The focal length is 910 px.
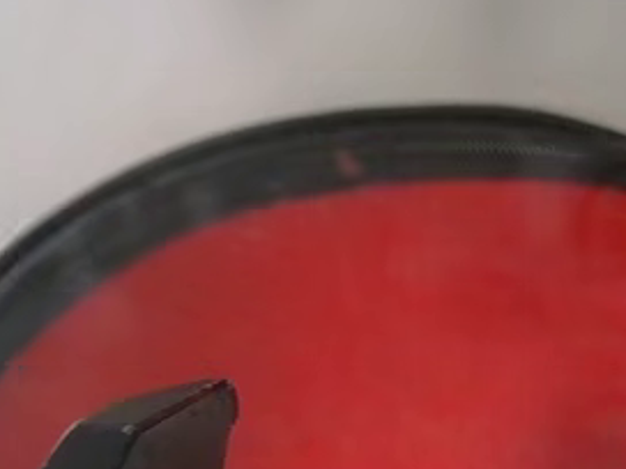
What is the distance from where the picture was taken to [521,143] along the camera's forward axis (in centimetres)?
19.0

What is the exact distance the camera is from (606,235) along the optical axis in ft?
0.57

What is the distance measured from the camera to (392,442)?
6.04 inches

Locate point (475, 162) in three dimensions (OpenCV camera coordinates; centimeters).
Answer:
(3.4, -1.5, 18.9)

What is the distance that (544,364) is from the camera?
0.16m

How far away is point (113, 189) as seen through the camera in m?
0.19

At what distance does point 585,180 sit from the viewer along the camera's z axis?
183mm

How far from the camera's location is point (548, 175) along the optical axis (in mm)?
185

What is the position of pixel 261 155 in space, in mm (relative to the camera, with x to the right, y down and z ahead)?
(-10, -15, 187)

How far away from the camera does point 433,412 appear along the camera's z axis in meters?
0.16

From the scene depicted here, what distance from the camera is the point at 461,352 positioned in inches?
6.43
